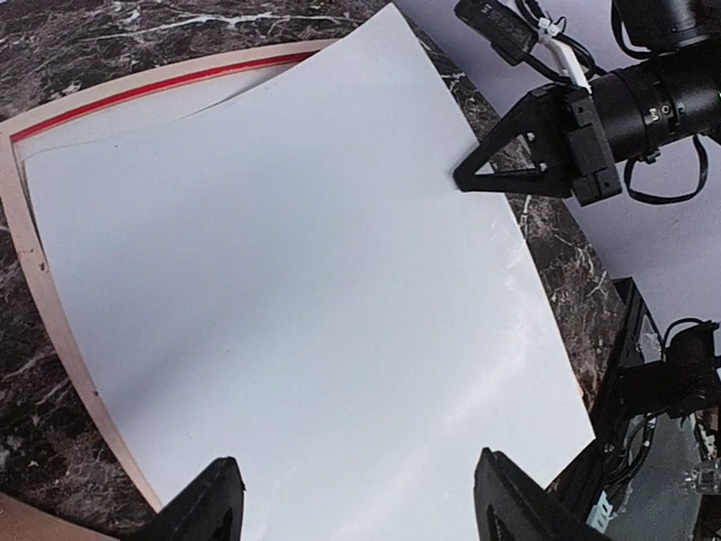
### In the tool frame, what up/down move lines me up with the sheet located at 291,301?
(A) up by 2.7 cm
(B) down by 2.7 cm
(B)

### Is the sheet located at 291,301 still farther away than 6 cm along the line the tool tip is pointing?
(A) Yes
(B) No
(A)

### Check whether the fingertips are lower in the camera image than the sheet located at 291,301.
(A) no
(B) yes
(B)

